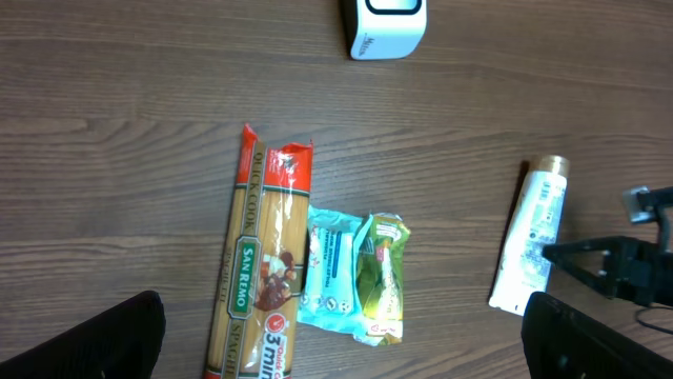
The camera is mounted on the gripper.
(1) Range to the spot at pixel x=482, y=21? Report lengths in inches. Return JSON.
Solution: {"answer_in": 20.2}
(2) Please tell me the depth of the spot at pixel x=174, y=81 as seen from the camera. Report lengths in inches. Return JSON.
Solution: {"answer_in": 15.1}
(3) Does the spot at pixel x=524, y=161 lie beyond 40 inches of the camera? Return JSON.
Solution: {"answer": false}
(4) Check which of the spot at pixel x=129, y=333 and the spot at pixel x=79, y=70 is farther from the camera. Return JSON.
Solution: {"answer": "spot at pixel x=79, y=70"}
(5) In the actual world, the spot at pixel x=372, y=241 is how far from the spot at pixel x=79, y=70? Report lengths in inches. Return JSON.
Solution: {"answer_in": 14.2}
